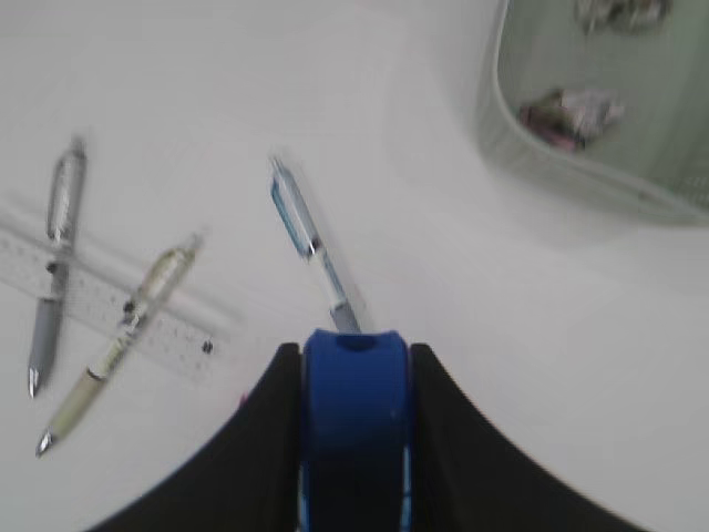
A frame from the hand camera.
> Give the depth of the blue pencil sharpener at (357,421) relative to the camera. Use mm.
95
> Give the depth of the surface at (94,113) relative to the camera. Use mm.
331
> Give the depth of the surface at (249,368) relative to the camera. Use mm.
320
> Give the depth of the surface at (242,335) relative to the camera. Use mm.
322
> Give the depth of the surface at (564,50) relative to the camera. Use mm.
328
> Give the depth of the surface at (74,413) relative to the camera. Use mm.
311
> Find the distance between the surface at (581,82) and the camera. Use mm.
327
> Depth of the surface at (481,237) from the viewer (mm)?
326
